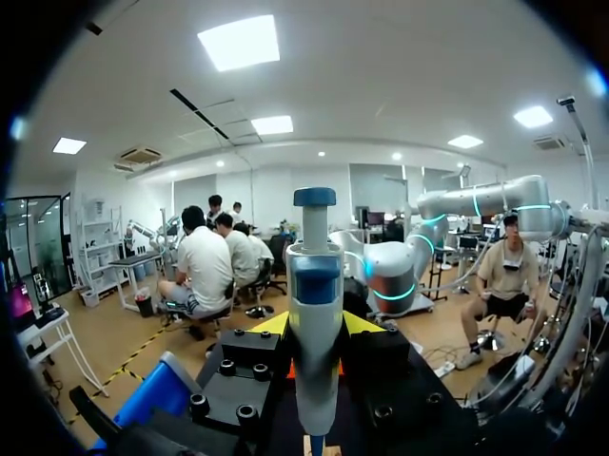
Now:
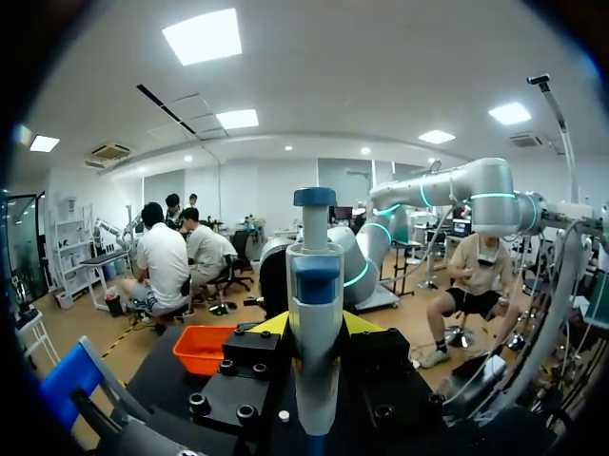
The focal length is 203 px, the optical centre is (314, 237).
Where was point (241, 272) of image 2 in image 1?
[275, 276]
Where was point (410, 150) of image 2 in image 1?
[440, 155]
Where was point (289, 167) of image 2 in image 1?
[322, 173]
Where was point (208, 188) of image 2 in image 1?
[241, 193]
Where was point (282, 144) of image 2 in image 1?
[315, 150]
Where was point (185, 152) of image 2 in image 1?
[217, 157]
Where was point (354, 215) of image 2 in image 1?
[386, 220]
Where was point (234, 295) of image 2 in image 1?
[271, 299]
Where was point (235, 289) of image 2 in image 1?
[271, 293]
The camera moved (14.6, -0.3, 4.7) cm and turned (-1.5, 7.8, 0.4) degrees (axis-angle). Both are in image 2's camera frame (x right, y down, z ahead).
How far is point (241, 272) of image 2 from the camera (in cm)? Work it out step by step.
Match in image 1: (275, 276)
Lens distortion: small
Corrected for the turn = (275, 276) rotated by (1.5, -7.8, -0.4) degrees = (246, 272)
Parallax in x = 246 − 241 = 5 px, too small to triangulate
Estimated depth ≈ 360.0 cm
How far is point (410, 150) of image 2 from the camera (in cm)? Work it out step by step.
Match in image 1: (440, 155)
Lens distortion: too large to triangulate
Estimated depth ≈ 411.5 cm
